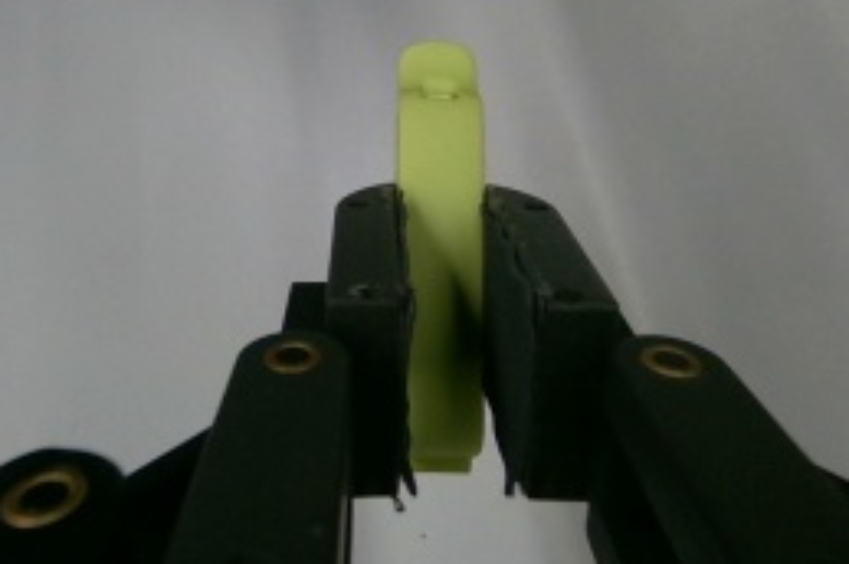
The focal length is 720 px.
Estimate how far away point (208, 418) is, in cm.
18.7
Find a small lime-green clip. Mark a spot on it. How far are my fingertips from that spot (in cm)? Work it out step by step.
Where the fingertips would meet: at (426, 231), depth ≈ 11.2 cm
Small lime-green clip: at (440, 178), depth ≈ 9.3 cm
Ahead = object depth - fingertip depth = 9.3 - 11.2 = -1.9 cm
Right of the fingertips ≈ 0.0 cm
Down from the fingertips ≈ -0.8 cm
Straight-line distance = sqrt(ahead^2 + right^2 + down^2) = sqrt((-1.9)^2 + 0.0^2 + (-0.8)^2) = 2.1 cm
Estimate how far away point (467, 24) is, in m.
0.23
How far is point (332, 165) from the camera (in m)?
0.21
